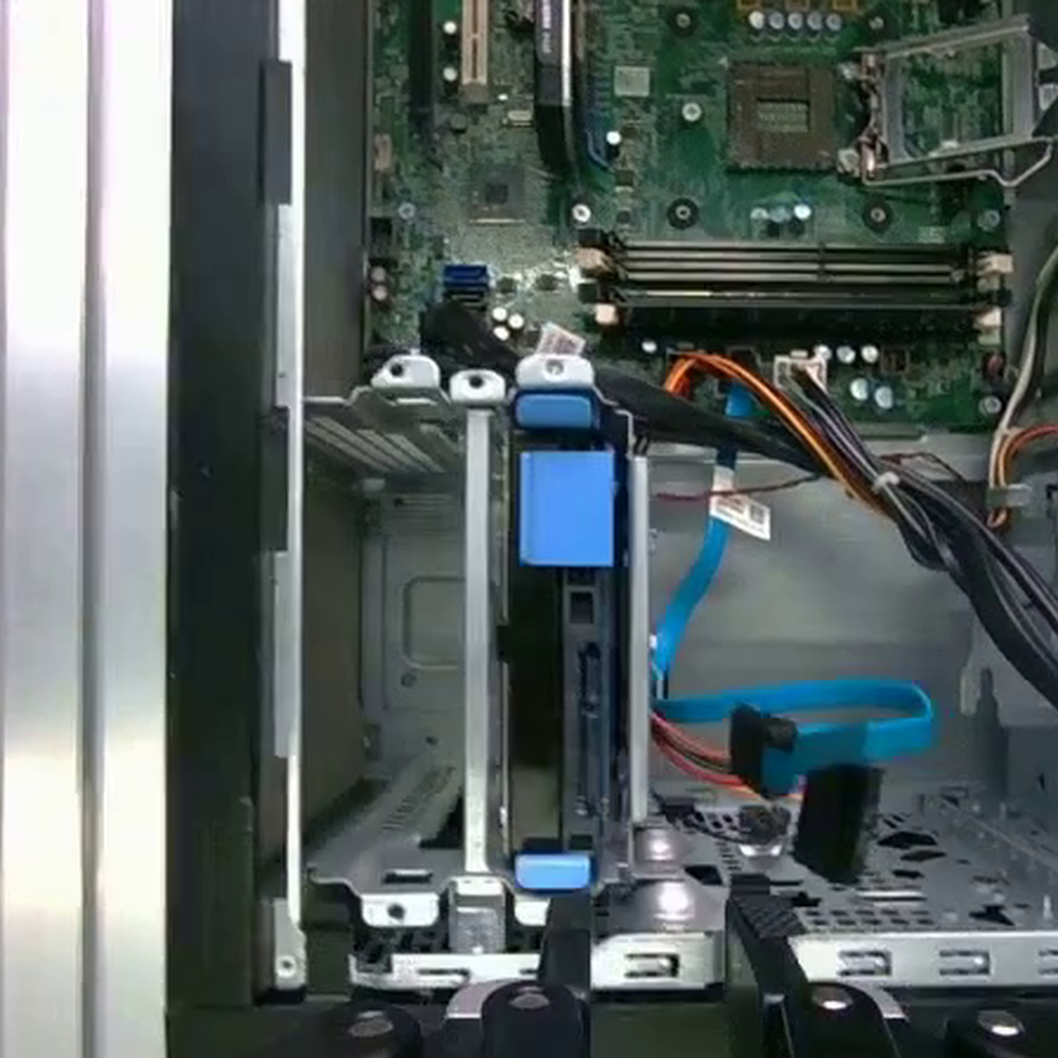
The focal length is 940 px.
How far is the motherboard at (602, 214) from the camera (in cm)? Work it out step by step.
Real size ~ 24.5 cm
Opposite edges: (371, 214), (1007, 214)
Size in the image = 1007 - 371 = 636 px
Distance = focal length * real size / size in the image = 940 * 24.5 / 636 = 36.2 cm
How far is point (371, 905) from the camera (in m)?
0.214
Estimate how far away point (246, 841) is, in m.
0.198
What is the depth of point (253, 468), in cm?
19.9
